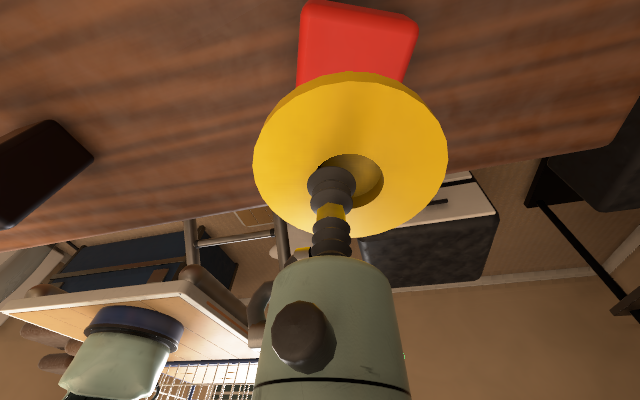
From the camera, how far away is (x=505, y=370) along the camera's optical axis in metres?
1.705

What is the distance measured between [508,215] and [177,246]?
7.471 feet

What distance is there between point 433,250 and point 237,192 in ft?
2.515

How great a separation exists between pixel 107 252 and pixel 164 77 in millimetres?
2170

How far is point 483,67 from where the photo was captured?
0.340 meters

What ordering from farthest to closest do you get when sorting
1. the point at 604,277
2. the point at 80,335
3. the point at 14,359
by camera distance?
1. the point at 14,359
2. the point at 604,277
3. the point at 80,335

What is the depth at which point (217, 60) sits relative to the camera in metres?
0.346

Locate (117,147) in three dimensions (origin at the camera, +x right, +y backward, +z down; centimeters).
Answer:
(-37.4, -45.3, -9.7)

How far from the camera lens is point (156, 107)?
397mm

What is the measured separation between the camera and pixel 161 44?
0.335 metres

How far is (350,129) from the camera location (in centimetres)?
10.4

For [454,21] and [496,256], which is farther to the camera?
[496,256]

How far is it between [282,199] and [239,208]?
1.476 feet

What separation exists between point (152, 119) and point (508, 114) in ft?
1.893

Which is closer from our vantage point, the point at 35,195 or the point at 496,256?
the point at 35,195

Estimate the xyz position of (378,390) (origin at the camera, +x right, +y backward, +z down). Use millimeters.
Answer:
(12, -50, 39)

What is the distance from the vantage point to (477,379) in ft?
5.611

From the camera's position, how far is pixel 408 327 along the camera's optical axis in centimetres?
205.2

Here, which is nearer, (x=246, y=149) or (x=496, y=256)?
(x=246, y=149)

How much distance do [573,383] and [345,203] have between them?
248.0cm

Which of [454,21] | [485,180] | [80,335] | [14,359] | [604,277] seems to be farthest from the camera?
[14,359]

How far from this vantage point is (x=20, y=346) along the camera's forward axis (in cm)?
180.9

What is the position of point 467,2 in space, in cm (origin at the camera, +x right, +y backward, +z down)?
(17.6, -29.3, -23.6)
